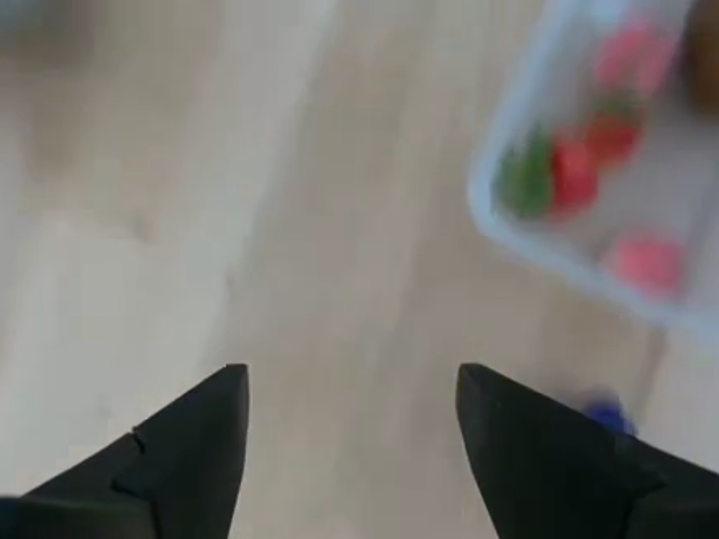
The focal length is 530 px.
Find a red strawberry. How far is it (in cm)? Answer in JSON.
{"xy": [575, 171], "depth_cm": 22.2}
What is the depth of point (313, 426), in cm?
24.2
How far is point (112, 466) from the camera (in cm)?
6.5
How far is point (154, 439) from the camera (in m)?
0.072
